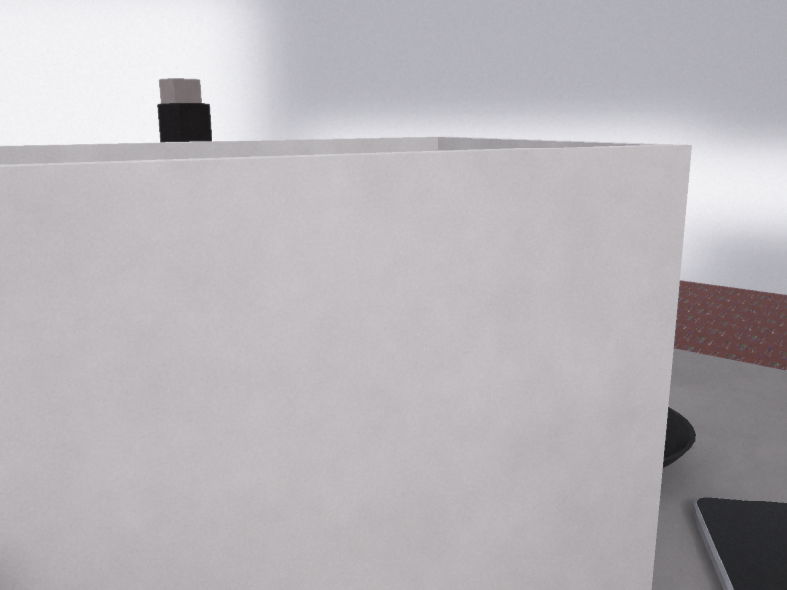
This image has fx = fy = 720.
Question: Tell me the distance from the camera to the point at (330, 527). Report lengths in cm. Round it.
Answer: 26

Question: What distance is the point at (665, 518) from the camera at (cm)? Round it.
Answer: 43

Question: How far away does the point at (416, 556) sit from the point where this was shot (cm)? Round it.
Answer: 28

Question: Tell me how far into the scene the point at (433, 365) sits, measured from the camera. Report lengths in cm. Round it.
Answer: 26

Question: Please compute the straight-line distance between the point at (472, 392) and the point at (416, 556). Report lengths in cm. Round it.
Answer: 7

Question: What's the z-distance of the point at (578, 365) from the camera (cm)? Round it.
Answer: 30

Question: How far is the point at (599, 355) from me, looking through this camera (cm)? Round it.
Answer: 30

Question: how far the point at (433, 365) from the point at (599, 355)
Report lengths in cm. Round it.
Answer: 8

